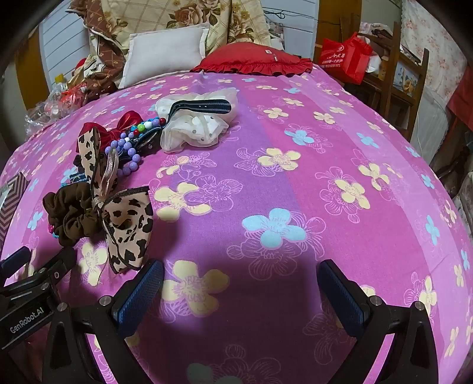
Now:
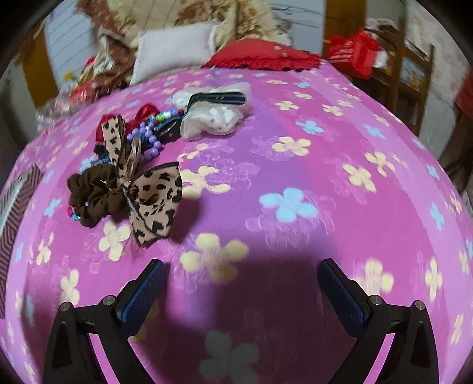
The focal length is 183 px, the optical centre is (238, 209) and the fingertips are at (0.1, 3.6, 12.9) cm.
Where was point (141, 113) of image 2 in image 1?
[123, 121]
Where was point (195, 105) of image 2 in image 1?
[177, 114]
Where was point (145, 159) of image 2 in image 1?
[124, 173]
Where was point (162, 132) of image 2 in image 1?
[142, 143]
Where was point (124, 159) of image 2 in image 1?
[99, 177]
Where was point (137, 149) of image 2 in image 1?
[114, 164]
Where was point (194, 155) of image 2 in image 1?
[173, 169]
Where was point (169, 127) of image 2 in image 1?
[149, 138]
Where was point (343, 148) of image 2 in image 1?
[335, 160]
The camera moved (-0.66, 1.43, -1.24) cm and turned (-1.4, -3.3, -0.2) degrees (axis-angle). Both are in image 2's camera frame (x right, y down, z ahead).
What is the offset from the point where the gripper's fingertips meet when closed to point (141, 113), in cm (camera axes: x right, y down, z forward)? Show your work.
Same point in image 1: (123, 121)
Lens distortion: too large to triangulate
Depth by eye ≈ 22.8 cm
Right of the camera ≈ -15.3 cm
Down from the camera ≈ -15.1 cm
From the fingertips = (right, down, depth) - fingertips = (-15.3, -15.1, 22.8) - (0.1, 3.6, 12.9) = (-15.4, -18.7, 9.9) cm
Between the fingers? no
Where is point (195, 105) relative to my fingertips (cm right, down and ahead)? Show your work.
Same point in image 1: (177, 114)
Lens distortion: too large to triangulate
Depth by eye ≈ 19.5 cm
Right of the camera ≈ -5.3 cm
Down from the camera ≈ -13.0 cm
From the fingertips = (right, down, depth) - fingertips = (-5.3, -13.0, 19.5) - (0.1, 3.6, 12.9) = (-5.4, -16.6, 6.6) cm
Between the fingers? no
